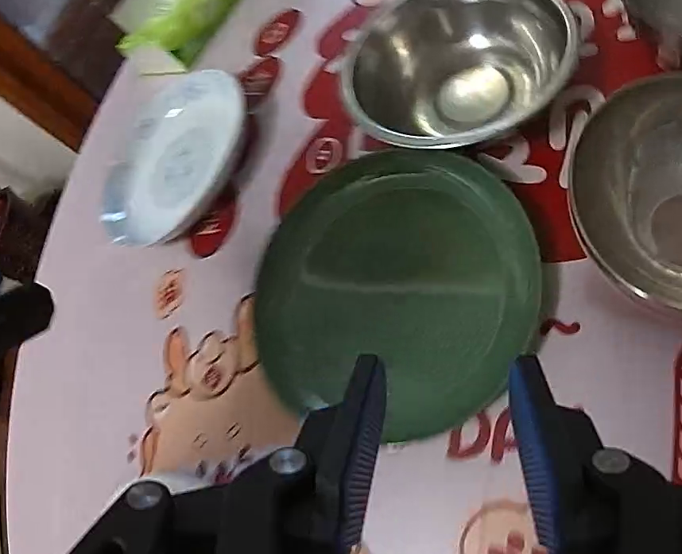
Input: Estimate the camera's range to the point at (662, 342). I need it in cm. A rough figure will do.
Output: 20 cm
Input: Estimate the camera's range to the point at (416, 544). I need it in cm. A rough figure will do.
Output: 23 cm
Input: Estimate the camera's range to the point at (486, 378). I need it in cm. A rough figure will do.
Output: 23 cm
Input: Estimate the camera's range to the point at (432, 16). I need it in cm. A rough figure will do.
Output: 30 cm
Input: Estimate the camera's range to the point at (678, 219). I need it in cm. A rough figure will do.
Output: 19 cm
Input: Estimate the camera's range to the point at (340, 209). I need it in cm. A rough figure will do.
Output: 31 cm
